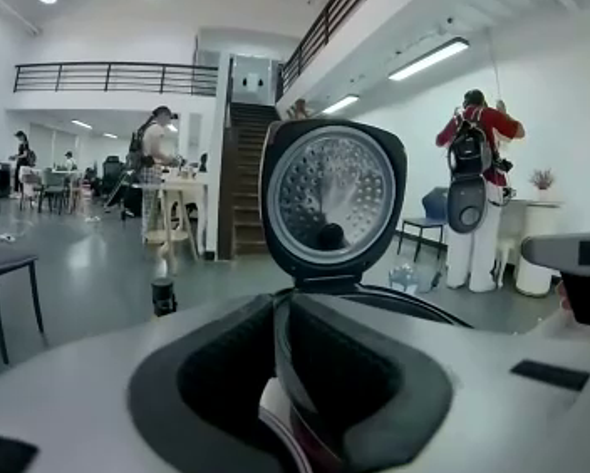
### please estimate depth for the spot at (436, 44)
2.17 metres.

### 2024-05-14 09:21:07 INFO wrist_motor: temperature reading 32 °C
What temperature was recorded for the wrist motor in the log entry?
32 °C

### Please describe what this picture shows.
The picture shows a wide-angle view of a large indoor room with a staircase and a railed upper level, where several people are standing at tables and a dark appliance with a raised lid is in the foreground.

### Which is at less depth: the spot at (414, 178) or the spot at (496, 76)?
The spot at (496, 76).

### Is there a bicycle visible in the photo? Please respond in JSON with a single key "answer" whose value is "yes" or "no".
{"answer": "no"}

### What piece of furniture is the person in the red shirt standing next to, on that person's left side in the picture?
The person in the red shirt is standing next to a blue chair.

### For this image, determine the depth of the lid near (327, 193).
0.42 metres.

